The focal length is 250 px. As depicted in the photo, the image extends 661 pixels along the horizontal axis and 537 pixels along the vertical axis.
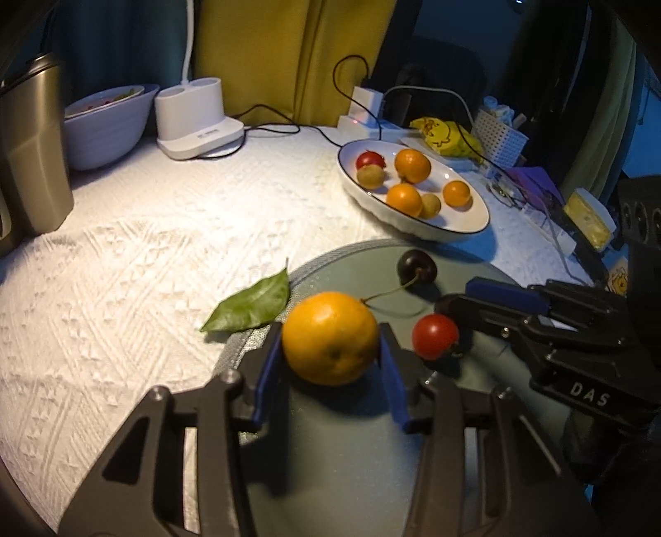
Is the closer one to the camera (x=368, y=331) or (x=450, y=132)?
(x=368, y=331)

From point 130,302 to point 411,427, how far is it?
0.158 m

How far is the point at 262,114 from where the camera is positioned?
1.080ft

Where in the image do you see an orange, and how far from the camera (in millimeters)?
[331, 337], 95 millimeters

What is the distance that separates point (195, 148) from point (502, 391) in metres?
0.316

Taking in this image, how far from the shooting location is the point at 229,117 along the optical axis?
0.285m

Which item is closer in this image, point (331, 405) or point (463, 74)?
point (331, 405)

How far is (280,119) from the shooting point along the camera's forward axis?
0.348 meters

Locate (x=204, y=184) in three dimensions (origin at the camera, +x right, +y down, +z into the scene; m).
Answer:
(-0.117, -0.078, 0.209)

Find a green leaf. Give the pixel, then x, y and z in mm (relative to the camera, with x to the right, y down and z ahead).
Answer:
[250, 308], at (-44, 23, 136)

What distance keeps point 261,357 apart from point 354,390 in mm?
58

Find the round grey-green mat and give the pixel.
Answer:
[331,475]

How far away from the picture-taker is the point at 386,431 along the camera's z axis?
0.107 m

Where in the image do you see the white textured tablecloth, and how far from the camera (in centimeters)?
(124, 269), 13.1 centimeters

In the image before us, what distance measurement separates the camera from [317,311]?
10.0 cm

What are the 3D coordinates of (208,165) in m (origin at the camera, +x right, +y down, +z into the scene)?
(-0.129, -0.108, 0.232)

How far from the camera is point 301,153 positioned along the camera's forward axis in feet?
0.944

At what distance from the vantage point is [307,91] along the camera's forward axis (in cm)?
31.8

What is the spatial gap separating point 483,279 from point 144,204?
27.3 cm

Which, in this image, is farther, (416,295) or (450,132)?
(450,132)

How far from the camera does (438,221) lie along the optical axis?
0.238m
